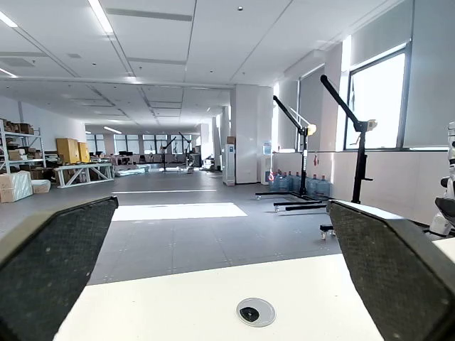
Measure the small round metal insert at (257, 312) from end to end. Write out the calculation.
True span: about 5.7 cm
Edges: (237, 312), (275, 312)
Span in pixels = 275 - 237 = 38 px
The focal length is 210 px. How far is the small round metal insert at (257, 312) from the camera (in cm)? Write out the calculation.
Distance from the camera = focal length * true span / span in pixels = 210 * 5.7 / 38 = 31.5 cm
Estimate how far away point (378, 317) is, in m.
0.064
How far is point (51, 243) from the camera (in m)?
0.058
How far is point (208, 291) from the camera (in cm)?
37.5
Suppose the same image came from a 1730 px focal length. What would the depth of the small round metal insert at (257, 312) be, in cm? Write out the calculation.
Distance from the camera = focal length * true span / span in pixels = 1730 * 5.7 / 38 = 259.5 cm
